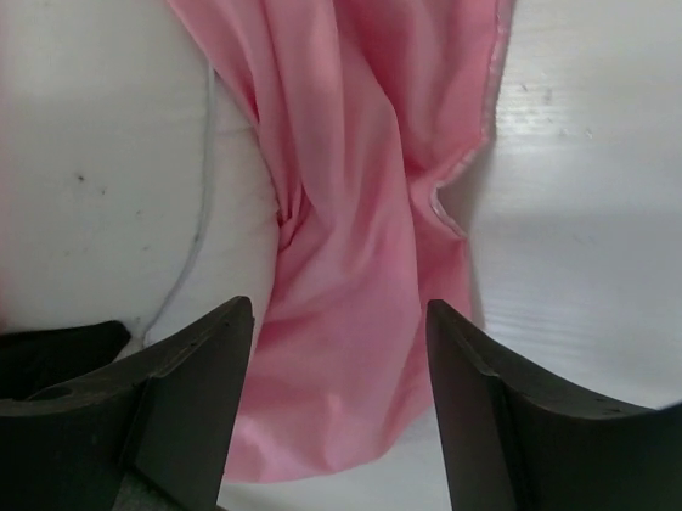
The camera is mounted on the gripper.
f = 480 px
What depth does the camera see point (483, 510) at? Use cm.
around 8.3 cm
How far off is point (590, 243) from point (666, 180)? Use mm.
around 39 mm
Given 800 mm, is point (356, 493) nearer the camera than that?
yes
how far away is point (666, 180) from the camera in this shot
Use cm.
around 18.5 cm
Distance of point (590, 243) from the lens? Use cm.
around 20.7 cm
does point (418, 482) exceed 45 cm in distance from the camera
no
